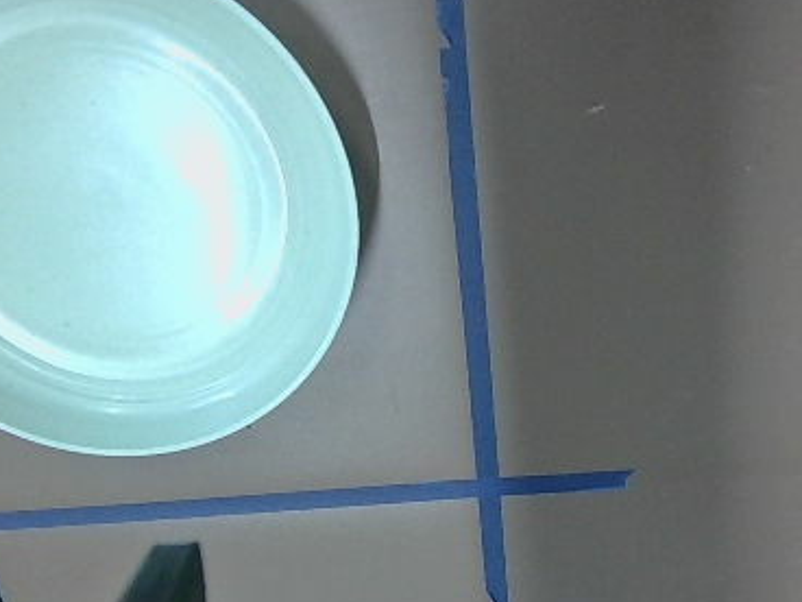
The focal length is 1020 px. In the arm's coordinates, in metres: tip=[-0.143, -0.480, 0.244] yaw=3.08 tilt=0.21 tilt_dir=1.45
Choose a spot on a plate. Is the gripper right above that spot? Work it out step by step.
Plate: at (86, 193)
Where the gripper would land: (486, 156)
Gap right in the image ≈ -0.151 m
Gap up in the image ≈ -0.010 m
Image right, in the arm's axes = (cos(yaw), sin(yaw)) = (cos(3.08), sin(3.08)) = (-0.998, 0.062)
Image up, in the arm's axes = (-sin(yaw), cos(yaw)) = (-0.062, -0.998)
Move = gap right * image right + gap up * image up = -0.151 * (-0.998, 0.062) + (-0.010) * (-0.062, -0.998) = (0.151, 0.001) m
Target = tip + move = (-0.143, -0.480) + (0.151, 0.001) = (0.008, -0.479) m
Distance to move = sqrt(0.151^2 + 0.001^2) = 0.151 m
Lined up (within 0.02 m)? 0.151 >= 0.02, so no
